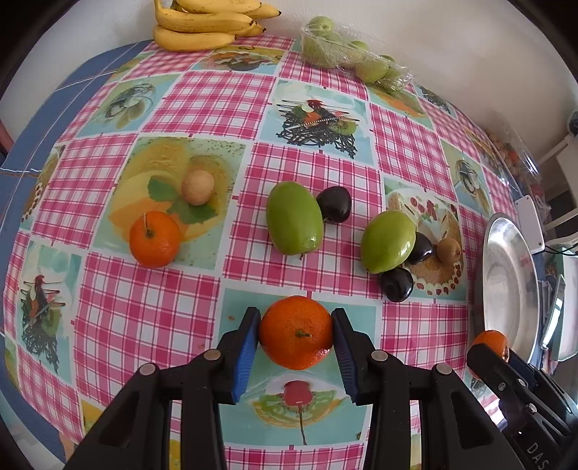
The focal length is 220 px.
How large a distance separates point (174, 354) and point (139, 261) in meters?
0.064

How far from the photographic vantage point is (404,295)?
147 mm

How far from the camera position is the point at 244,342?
8.8 centimetres

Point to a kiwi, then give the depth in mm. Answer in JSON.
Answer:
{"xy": [448, 249], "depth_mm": 166}

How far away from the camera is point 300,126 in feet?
0.628

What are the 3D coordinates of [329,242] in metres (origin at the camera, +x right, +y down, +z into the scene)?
(0.027, -0.010, 0.165)

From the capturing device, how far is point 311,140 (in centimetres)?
18.9

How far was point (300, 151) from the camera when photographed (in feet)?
0.597

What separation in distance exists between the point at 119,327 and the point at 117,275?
38mm

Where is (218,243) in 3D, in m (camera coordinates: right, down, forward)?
(-0.052, -0.008, 0.148)

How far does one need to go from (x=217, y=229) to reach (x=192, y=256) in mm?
26

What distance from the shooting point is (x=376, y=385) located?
0.215ft

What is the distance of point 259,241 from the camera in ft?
0.505

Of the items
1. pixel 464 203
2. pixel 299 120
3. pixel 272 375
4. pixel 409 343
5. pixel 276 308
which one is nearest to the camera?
pixel 276 308

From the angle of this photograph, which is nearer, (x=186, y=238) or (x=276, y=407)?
(x=276, y=407)

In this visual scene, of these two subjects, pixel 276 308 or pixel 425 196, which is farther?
pixel 425 196

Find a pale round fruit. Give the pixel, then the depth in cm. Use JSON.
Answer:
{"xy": [198, 187], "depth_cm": 13.6}

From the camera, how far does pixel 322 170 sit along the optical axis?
18.0 cm

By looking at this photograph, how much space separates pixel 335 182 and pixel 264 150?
0.067 meters

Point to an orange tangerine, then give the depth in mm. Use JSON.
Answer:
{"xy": [295, 332], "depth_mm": 100}
